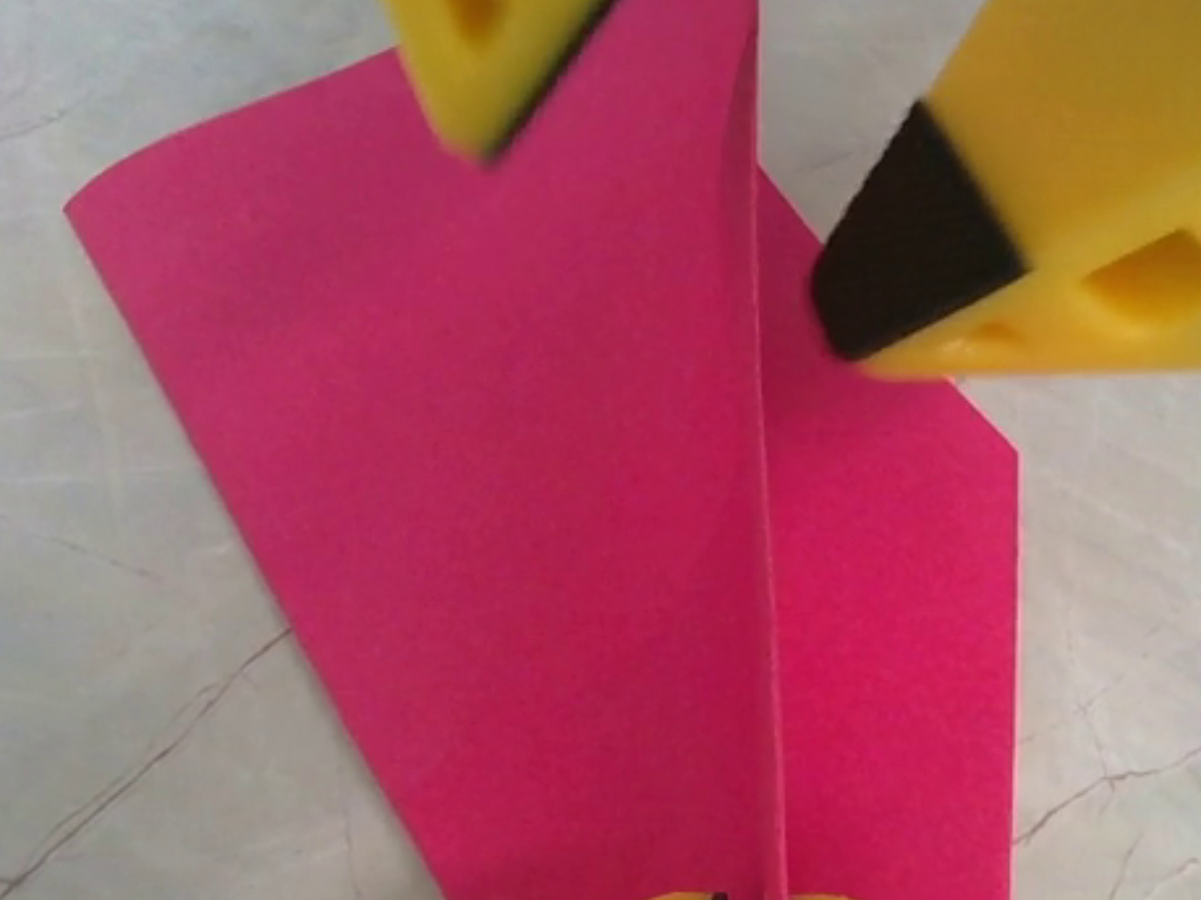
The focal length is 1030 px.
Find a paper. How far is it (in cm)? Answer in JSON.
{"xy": [595, 545], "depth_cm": 12.7}
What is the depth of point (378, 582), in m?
0.120
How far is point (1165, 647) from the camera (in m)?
0.139
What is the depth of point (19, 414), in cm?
12.3
